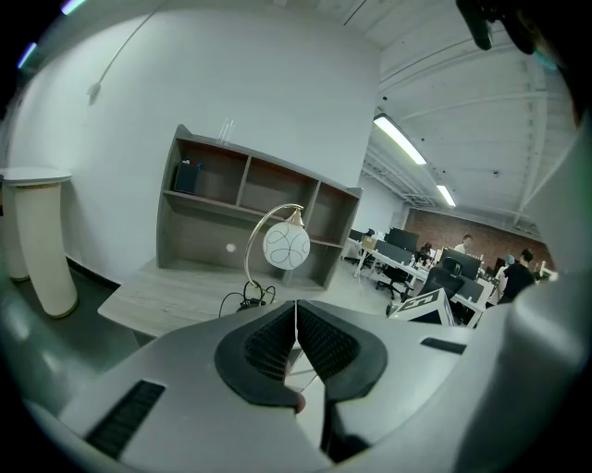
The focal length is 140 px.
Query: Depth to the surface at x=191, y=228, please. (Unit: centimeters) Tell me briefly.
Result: Around 54.9 centimeters.
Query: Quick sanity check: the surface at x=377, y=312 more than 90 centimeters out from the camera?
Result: yes
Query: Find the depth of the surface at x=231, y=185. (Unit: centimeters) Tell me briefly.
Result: About 55.8 centimeters.
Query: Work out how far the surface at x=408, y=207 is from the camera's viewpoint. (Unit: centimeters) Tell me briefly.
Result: It's about 404.8 centimeters away.
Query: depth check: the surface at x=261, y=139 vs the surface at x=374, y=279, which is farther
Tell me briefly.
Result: The surface at x=374, y=279 is more distant.
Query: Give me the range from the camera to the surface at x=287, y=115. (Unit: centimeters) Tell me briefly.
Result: The surface at x=287, y=115 sits about 54.2 centimeters away.
